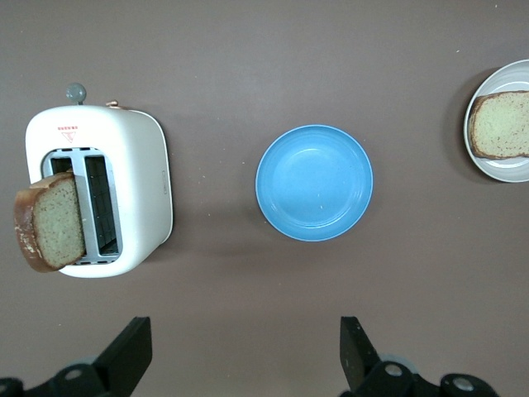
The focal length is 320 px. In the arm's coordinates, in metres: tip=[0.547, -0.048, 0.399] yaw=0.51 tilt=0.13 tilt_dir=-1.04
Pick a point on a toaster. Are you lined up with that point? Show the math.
Toaster: at (112, 146)
Spot straight below the gripper: (260, 187)
Offset right in the picture ≈ -0.176 m
Offset up in the picture ≈ 0.081 m
Picture right, in the arm's axes = (cos(yaw), sin(yaw)) = (cos(0.51), sin(0.51)) = (0.873, 0.488)
Picture up, in the arm's axes = (-sin(yaw), cos(yaw)) = (-0.488, 0.873)
Move = offset right * picture right + offset up * picture up = -0.176 * (0.873, 0.488) + 0.081 * (-0.488, 0.873) = (-0.193, -0.015) m
New position = tip + move = (0.547, -0.048) + (-0.193, -0.015) = (0.354, -0.063) m
Length of the move = sqrt((-0.193)^2 + (-0.015)^2) = 0.194 m
Lined up (within 0.02 m)? 0.194 >= 0.02, so no
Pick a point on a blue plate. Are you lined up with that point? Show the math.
Blue plate: at (315, 174)
Spot straight below the gripper: (260, 187)
Offset right in the picture ≈ 0.095 m
Offset up in the picture ≈ 0.020 m
Picture right, in the arm's axes = (cos(yaw), sin(yaw)) = (cos(0.51), sin(0.51)) = (0.873, 0.488)
Picture up, in the arm's axes = (-sin(yaw), cos(yaw)) = (-0.488, 0.873)
Move = offset right * picture right + offset up * picture up = 0.095 * (0.873, 0.488) + 0.020 * (-0.488, 0.873) = (0.073, 0.064) m
New position = tip + move = (0.547, -0.048) + (0.073, 0.064) = (0.620, 0.016) m
Length of the move = sqrt(0.073^2 + 0.064^2) = 0.097 m
Lined up (within 0.02 m)? 0.097 >= 0.02, so no
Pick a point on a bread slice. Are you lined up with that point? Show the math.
Bread slice: at (48, 227)
Spot straight below the gripper: (260, 187)
Offset right in the picture ≈ -0.233 m
Offset up in the picture ≈ -0.003 m
Picture right, in the arm's axes = (cos(yaw), sin(yaw)) = (cos(0.51), sin(0.51)) = (0.873, 0.488)
Picture up, in the arm's axes = (-sin(yaw), cos(yaw)) = (-0.488, 0.873)
Move = offset right * picture right + offset up * picture up = -0.233 * (0.873, 0.488) + (-0.003) * (-0.488, 0.873) = (-0.202, -0.116) m
New position = tip + move = (0.547, -0.048) + (-0.202, -0.116) = (0.345, -0.164) m
Length of the move = sqrt((-0.202)^2 + (-0.116)^2) = 0.233 m
Lined up (within 0.02 m)? 0.233 >= 0.02, so no
